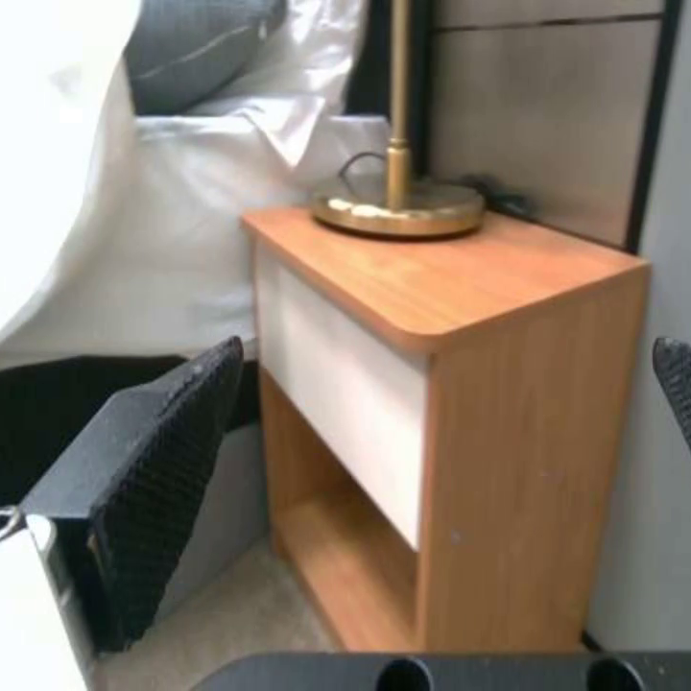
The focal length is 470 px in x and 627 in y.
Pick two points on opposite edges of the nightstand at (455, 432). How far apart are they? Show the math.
True size ≈ 53.3 cm
Edge pixels: (263, 427), (619, 437)
Apparent size = √((619 - 263)² + (437 - 427)²) = 356 px
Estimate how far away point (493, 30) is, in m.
0.69
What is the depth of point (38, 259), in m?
0.44
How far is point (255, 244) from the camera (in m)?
0.66
